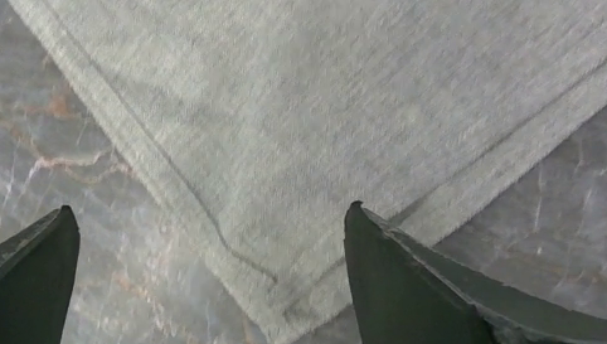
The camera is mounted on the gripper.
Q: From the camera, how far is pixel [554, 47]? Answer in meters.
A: approximately 0.207 meters
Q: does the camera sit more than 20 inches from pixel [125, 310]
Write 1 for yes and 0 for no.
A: 0
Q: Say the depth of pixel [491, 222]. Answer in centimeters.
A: approximately 20.7 centimeters
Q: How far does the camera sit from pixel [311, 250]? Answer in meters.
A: approximately 0.216 meters
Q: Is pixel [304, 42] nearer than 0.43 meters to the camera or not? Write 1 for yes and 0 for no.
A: 1
